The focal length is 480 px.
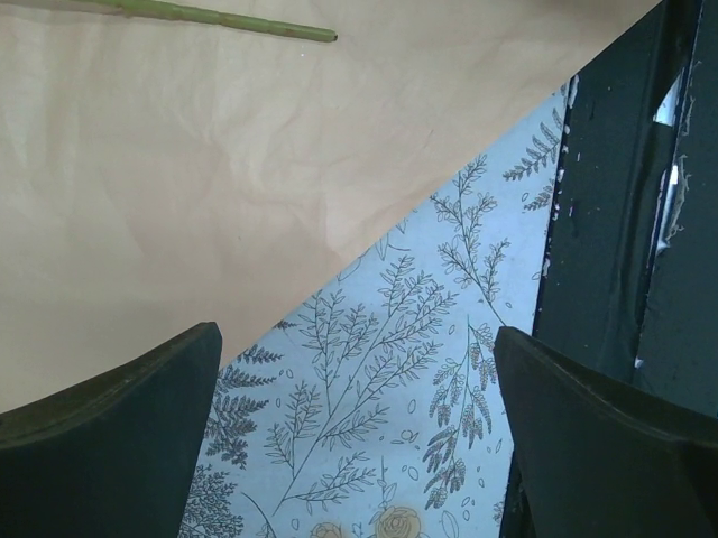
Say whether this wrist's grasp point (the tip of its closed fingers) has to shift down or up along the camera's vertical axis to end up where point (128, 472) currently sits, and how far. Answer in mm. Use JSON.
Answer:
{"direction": "down", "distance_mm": 19}

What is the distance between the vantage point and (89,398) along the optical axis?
0.291 ft

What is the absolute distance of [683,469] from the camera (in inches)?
2.43

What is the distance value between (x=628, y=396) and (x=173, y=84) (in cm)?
22.4

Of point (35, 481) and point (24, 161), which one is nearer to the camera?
point (35, 481)

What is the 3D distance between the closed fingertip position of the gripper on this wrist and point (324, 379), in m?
0.11

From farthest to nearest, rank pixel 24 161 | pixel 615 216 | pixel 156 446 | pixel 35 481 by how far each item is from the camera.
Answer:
pixel 615 216
pixel 24 161
pixel 156 446
pixel 35 481

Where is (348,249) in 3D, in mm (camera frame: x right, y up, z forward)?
(-5, 10, 247)

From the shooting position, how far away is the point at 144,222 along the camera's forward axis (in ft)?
0.77

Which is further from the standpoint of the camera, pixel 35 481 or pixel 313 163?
pixel 313 163

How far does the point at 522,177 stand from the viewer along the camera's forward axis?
0.822 feet

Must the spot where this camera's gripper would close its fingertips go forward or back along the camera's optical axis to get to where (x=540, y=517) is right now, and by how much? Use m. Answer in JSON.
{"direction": "back", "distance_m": 0.037}

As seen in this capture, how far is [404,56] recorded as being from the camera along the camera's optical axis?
9.34 inches

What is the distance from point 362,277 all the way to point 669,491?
0.628 feet

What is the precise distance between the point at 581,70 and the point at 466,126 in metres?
0.07

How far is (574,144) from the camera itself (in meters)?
0.25

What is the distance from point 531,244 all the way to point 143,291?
20.1 centimetres

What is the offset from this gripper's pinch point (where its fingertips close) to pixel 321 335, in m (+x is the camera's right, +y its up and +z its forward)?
(-0.020, -0.014, 0.103)

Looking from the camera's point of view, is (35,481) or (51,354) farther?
(51,354)

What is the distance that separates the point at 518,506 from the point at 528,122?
0.706 feet

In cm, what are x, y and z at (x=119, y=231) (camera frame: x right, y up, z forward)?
(-11.5, 1.8, 23.4)

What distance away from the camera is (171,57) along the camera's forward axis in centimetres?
22.6

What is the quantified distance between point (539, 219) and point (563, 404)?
0.17 metres

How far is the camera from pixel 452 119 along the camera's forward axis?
244 mm

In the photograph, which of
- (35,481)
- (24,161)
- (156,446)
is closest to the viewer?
(35,481)

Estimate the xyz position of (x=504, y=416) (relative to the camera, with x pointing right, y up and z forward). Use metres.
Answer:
(0.082, -0.083, 0.268)

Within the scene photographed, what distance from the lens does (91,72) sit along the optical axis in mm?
223
